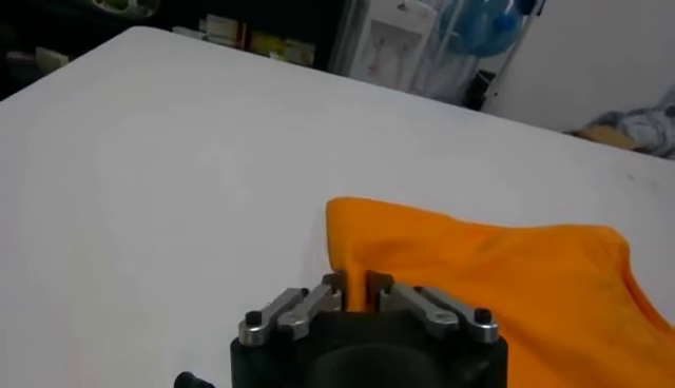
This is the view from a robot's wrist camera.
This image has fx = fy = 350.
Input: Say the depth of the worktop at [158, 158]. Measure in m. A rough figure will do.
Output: 0.29 metres
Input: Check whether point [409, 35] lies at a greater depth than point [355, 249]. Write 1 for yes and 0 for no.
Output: 1
